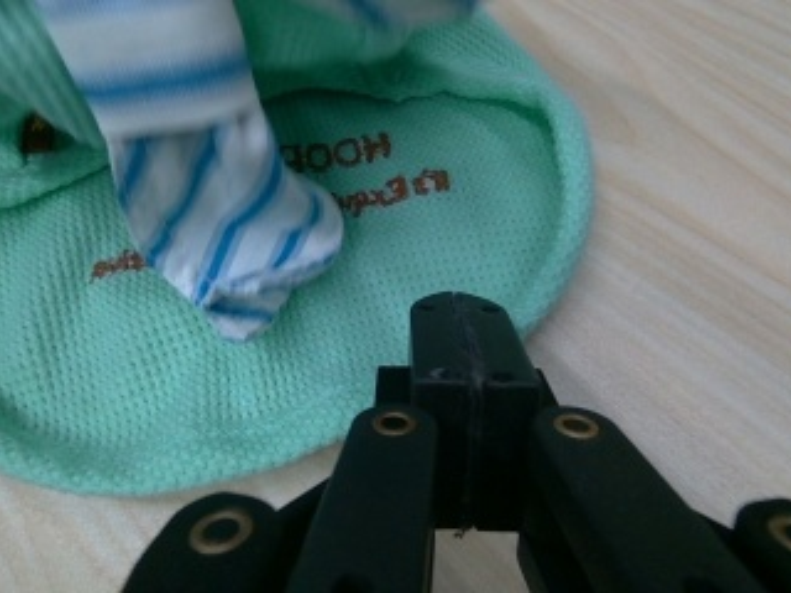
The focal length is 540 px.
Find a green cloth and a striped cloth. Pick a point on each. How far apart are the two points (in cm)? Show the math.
Green cloth: pixel (63, 364), depth ≈ 13.1 cm
Striped cloth: pixel (236, 226), depth ≈ 10.9 cm
Offset across the image ≈ 5.8 cm
Depth offset = 13.1 − 10.9 = 2.2 cm
Straight-line distance = √(offset across the image² + depth offset²) = √(5.8² + 2.2²) = 6.2 cm
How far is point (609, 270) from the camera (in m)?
0.134
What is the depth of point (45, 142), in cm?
14.7
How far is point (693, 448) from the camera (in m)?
0.117
